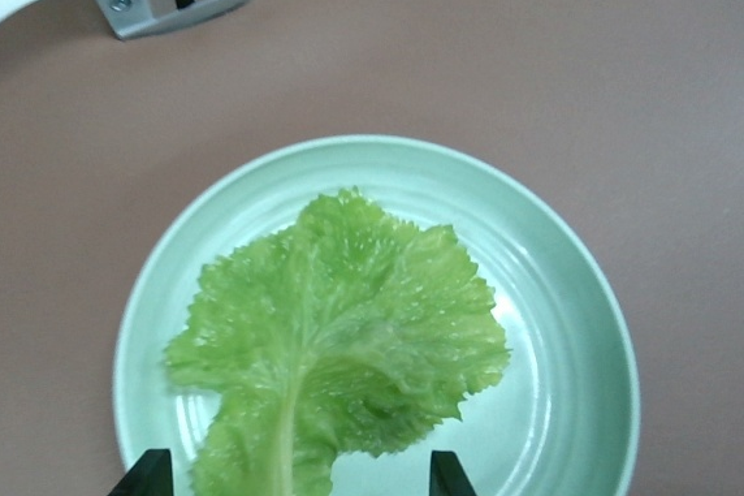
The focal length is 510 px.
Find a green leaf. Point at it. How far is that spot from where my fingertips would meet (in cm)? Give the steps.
Where the fingertips would meet: at (300, 485), depth ≈ 16.4 cm
Green leaf: at (344, 331), depth ≈ 19.6 cm
Ahead = object depth − fingertip depth = 19.6 − 16.4 = 3.2 cm
Right of the fingertips ≈ 1.5 cm
Down from the fingertips ≈ -4.8 cm
Distance = √(ahead² + right² + down²) = √(3.2² + 1.5² + (-4.8)²) = 6.0 cm
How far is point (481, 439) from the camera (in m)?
0.20
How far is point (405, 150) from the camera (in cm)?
22.5
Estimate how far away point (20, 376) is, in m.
0.21
